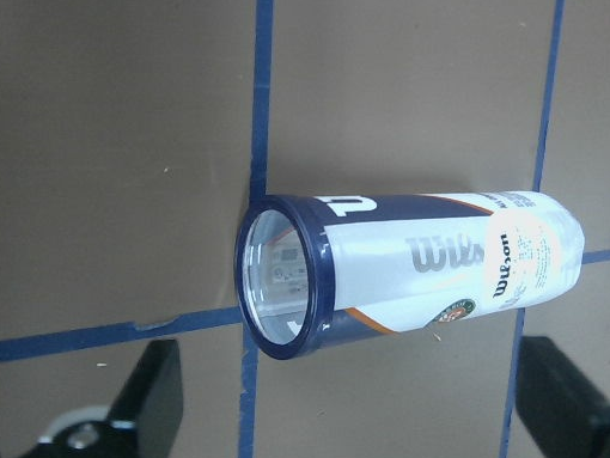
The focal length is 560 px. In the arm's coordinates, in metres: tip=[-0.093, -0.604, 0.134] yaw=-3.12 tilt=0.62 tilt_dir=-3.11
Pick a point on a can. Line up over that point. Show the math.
Can: pixel (349, 267)
Where the gripper would land: (167, 248)
Gap right in the image ≈ 0.054 m
Gap up in the image ≈ -0.002 m
Image right, in the arm's axes = (cos(yaw), sin(yaw)) = (cos(-3.12), sin(-3.12)) = (-1.000, -0.022)
Image up, in the arm's axes = (-sin(yaw), cos(yaw)) = (0.022, -1.000)
Move = gap right × image right + gap up × image up = 0.054 × (-1.000, -0.022) + (-0.002) × (0.022, -1.000) = (-0.054, 0.001) m
New position = tip + move = (-0.093, -0.604) + (-0.054, 0.001) = (-0.147, -0.603) m
Length of the move = √((-0.054)² + 0.001²) = 0.054 m
Lined up before the move (within 0.02 m)? 0.054 ≥ 0.02, so no
